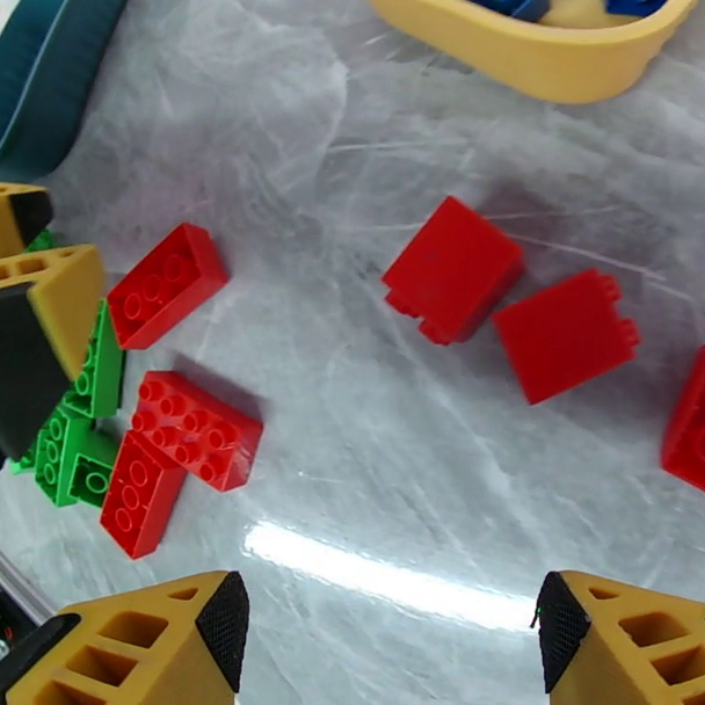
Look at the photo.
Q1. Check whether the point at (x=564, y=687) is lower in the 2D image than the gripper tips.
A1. Yes.

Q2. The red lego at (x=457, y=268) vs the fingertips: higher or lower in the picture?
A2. Higher.

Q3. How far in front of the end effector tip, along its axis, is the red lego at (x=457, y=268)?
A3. Around 9.6 cm.

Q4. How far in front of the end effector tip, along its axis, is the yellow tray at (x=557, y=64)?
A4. Around 10.6 cm.

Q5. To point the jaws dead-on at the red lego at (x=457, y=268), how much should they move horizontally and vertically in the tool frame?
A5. Right: 2.1 cm, then up: 3.8 cm.

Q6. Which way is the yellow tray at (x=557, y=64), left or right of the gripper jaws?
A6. Right.

